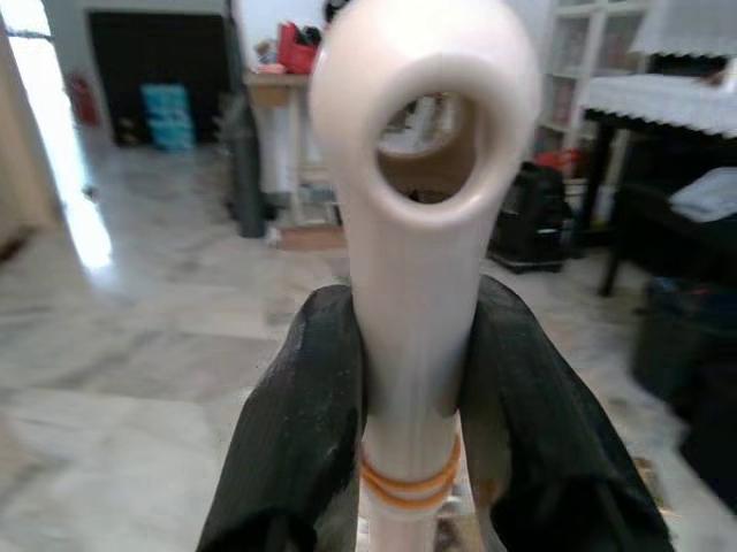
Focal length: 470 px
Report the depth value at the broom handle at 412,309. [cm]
Around 7.1 cm.
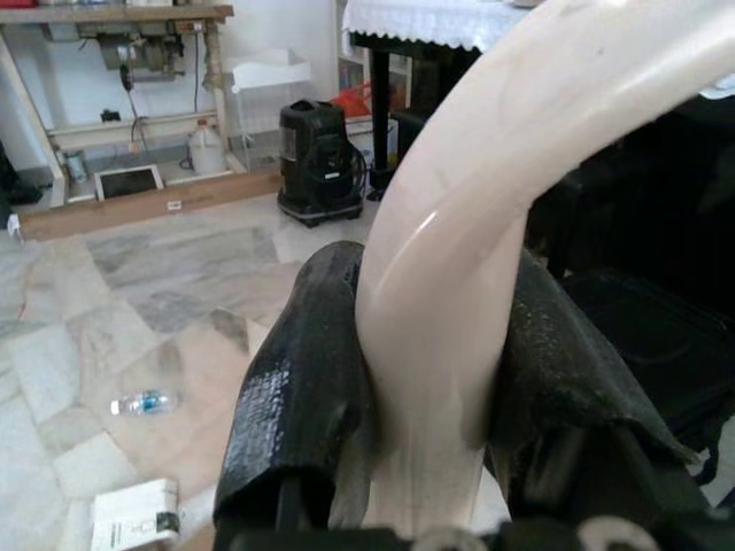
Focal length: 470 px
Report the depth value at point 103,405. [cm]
Around 104.5 cm.
